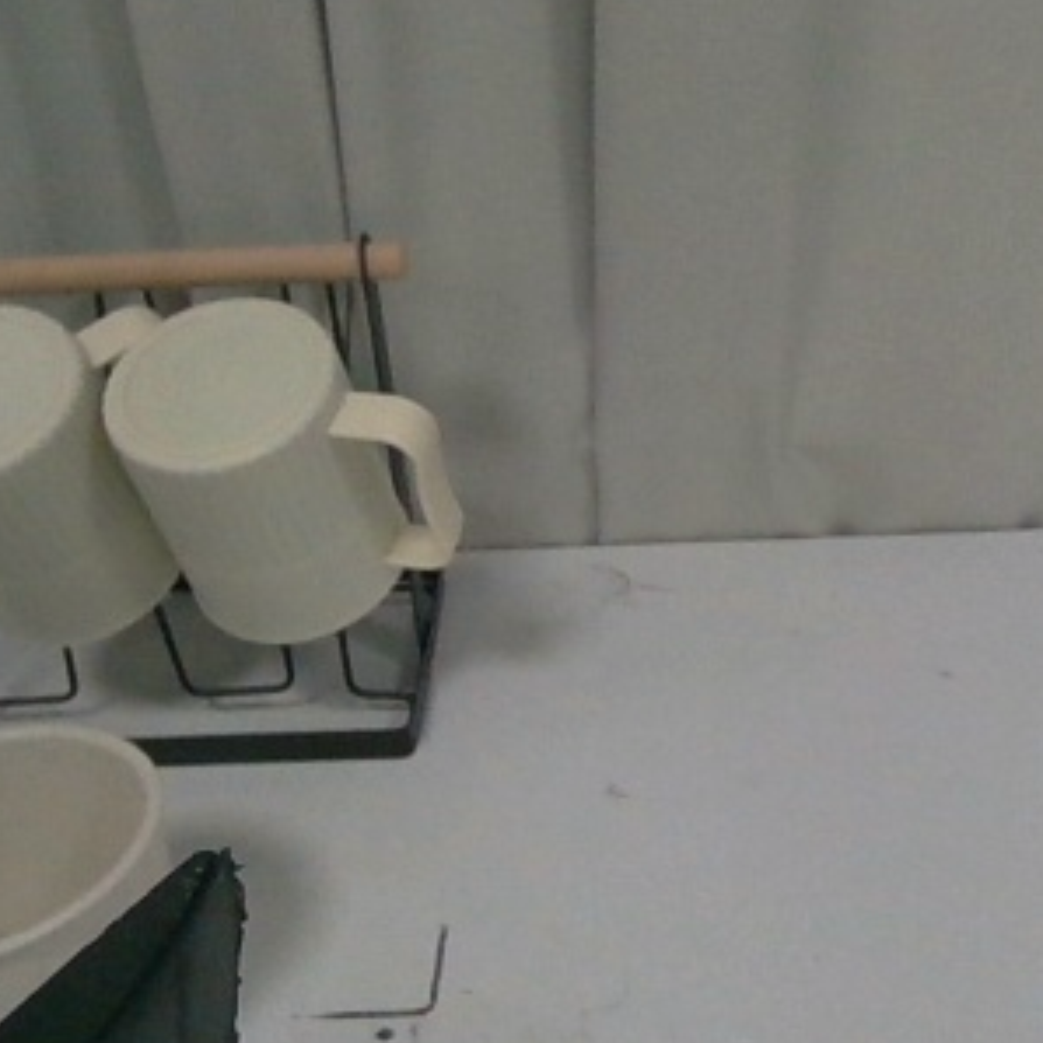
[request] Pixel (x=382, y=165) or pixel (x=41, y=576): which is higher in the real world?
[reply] pixel (x=382, y=165)
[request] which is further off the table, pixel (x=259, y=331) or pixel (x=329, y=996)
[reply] pixel (x=259, y=331)
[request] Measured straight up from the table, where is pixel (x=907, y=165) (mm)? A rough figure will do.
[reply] 182 mm
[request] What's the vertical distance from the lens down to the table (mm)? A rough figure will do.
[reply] 331 mm
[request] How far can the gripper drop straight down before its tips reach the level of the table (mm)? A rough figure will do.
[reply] 260 mm
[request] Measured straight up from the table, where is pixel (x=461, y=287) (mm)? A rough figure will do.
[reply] 136 mm
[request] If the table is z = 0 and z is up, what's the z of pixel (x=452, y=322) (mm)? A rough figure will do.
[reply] 121 mm
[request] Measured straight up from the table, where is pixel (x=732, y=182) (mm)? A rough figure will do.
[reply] 178 mm
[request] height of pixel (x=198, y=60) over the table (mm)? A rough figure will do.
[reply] 232 mm
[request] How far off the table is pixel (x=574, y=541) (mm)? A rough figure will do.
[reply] 0 mm
